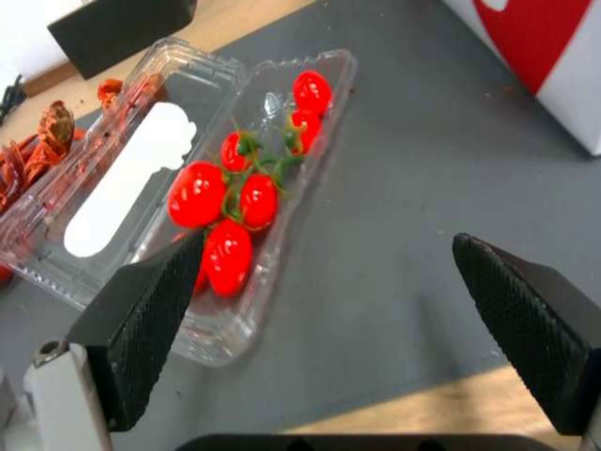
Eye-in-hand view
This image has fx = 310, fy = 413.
1. is point <561, 19> closer than 30 centimetres to the camera
yes
2. How far would I have to move to get from point <258, 284> to point <377, 270> in a straight line?
7.1 centimetres
3. Estimate the real-world distance between point <561, 19> and point <122, 71>.
58.8 centimetres
4. Find the distance between point <581, 132> and the camera.
16.0 centimetres
5. Has point <258, 284> got more than 30 centimetres of space between it and the camera?
no
6. what's the real distance point <581, 132> to point <427, 396>
13.6 centimetres
7. Compare point <77, 336> with point <122, 71>: which one is closer to the camera?
point <77, 336>
8. Between point <377, 270> and point <427, 396>, which is at greater depth?
point <377, 270>
